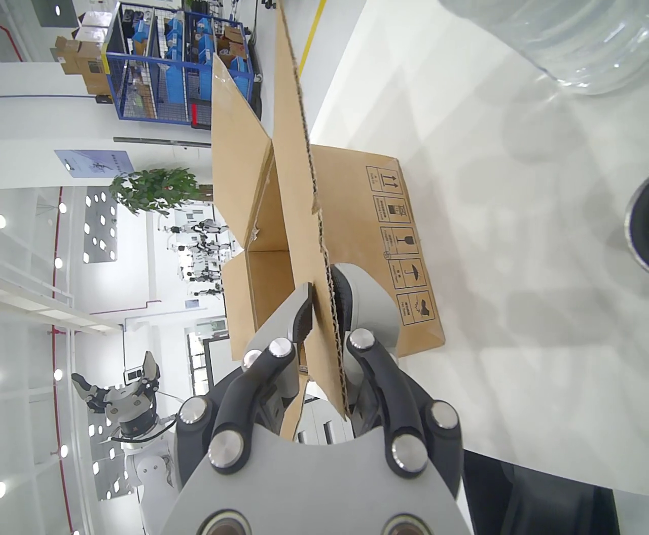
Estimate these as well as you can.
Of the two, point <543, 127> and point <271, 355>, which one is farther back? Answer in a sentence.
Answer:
For point <543, 127> versus point <271, 355>, the deeper object is point <543, 127>.
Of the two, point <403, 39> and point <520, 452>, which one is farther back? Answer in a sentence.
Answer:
For point <403, 39> versus point <520, 452>, the deeper object is point <403, 39>.
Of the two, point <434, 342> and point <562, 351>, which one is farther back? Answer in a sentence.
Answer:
For point <434, 342> versus point <562, 351>, the deeper object is point <434, 342>.
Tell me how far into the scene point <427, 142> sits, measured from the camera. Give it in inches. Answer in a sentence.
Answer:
Point <427, 142> has a depth from the camera of 10.2 in.
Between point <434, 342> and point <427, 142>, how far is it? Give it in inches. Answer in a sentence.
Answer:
The direct distance between point <427, 142> and point <434, 342> works out to 8.5 in.
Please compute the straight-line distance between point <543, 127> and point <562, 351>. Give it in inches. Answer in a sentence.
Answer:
Measured point to point, point <543, 127> and point <562, 351> are 6.4 in apart.
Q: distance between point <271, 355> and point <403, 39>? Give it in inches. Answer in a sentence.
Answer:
A straight line from point <271, 355> to point <403, 39> would be 14.6 in long.
